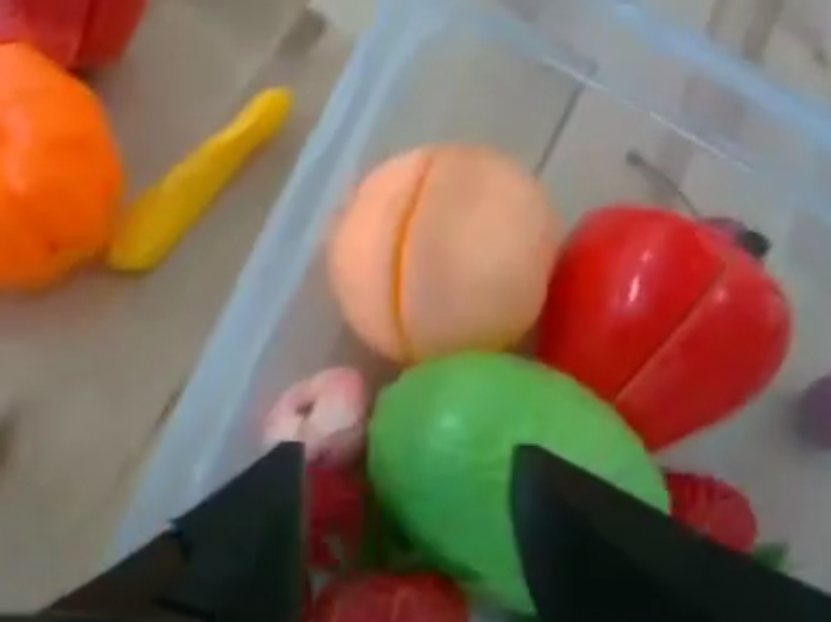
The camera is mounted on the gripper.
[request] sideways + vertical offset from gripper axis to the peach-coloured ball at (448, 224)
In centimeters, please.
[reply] 1.1cm to the right, then 3.0cm up.
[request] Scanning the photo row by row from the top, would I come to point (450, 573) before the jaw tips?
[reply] No.
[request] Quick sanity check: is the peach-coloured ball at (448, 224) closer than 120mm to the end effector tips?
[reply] Yes.
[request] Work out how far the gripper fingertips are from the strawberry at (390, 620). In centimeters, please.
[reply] 4.1cm.
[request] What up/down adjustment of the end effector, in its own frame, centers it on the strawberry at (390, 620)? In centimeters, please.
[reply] 3.9cm down.
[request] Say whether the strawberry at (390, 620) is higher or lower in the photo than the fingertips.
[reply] Lower.
